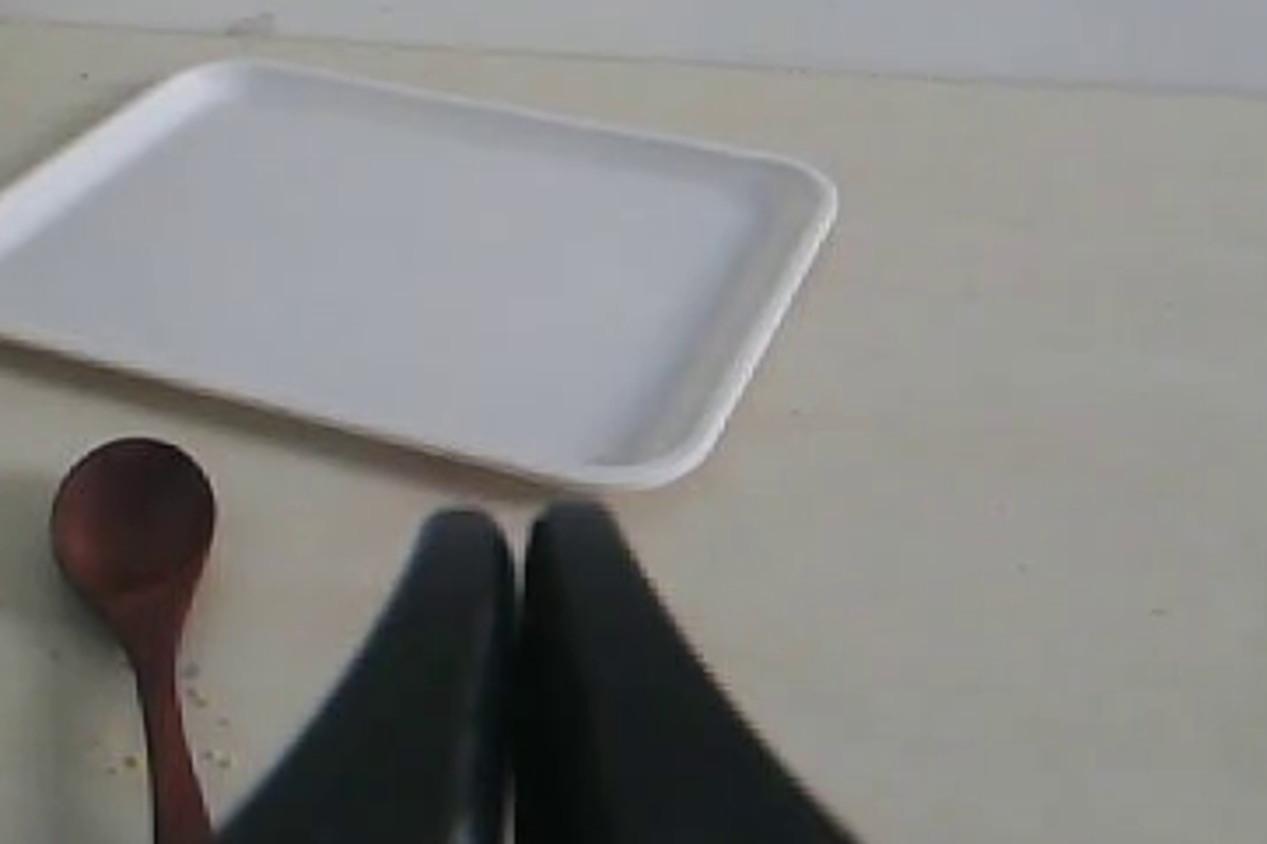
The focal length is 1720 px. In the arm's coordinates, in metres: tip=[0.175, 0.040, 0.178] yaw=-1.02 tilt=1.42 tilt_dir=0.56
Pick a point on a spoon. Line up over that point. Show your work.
Spoon: pixel (134, 506)
Spot straight below the gripper: below the image
Gap right in the image ≈ -0.099 m
Gap up in the image ≈ 0.246 m
Image right, in the arm's axes = (cos(yaw), sin(yaw)) = (cos(-1.02), sin(-1.02)) = (0.523, -0.852)
Image up, in the arm's axes = (-sin(yaw), cos(yaw)) = (0.852, 0.523)
Move = gap right × image right + gap up × image up = -0.099 × (0.523, -0.852) + 0.246 × (0.852, 0.523) = (0.158, 0.213) m
Target = tip + move = (0.175, 0.040) + (0.158, 0.213) = (0.333, 0.253) m
Length of the move = √(0.158² + 0.213²) = 0.265 m
Lined up before the move (within 0.02 m)? 0.265 ≥ 0.02, so no
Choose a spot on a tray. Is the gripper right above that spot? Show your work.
Tray: pixel (516, 292)
Spot straight below the gripper: below the image
Gap right in the image ≈ -0.005 m
Gap up in the image ≈ 0.359 m
Image right, in the arm's axes = (cos(yaw), sin(yaw)) = (cos(-1.02), sin(-1.02)) = (0.523, -0.852)
Image up, in the arm's axes = (-sin(yaw), cos(yaw)) = (0.852, 0.523)
Move = gap right × image right + gap up × image up = -0.005 × (0.523, -0.852) + 0.359 × (0.852, 0.523) = (0.303, 0.192) m
Target = tip + move = (0.175, 0.040) + (0.303, 0.192) = (0.478, 0.232) m
Length of the move = √(0.303² + 0.192²) = 0.359 m
Lined up (within 0.02 m)? 0.359 ≥ 0.02, so no
